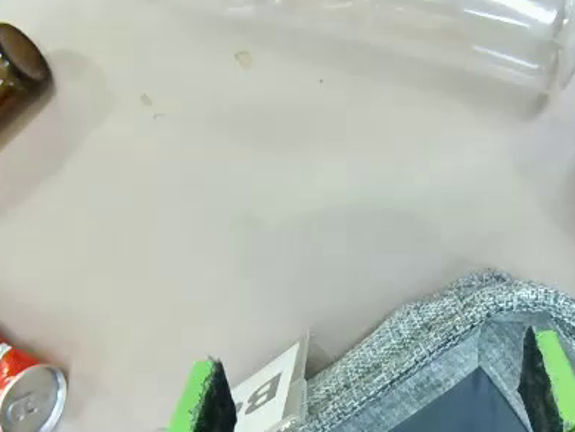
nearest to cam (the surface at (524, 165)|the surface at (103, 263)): surface at (524, 165)
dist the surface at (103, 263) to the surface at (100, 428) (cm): 9.4
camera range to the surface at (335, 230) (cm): 24.9
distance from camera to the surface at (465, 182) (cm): 23.6
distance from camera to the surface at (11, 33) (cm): 26.8
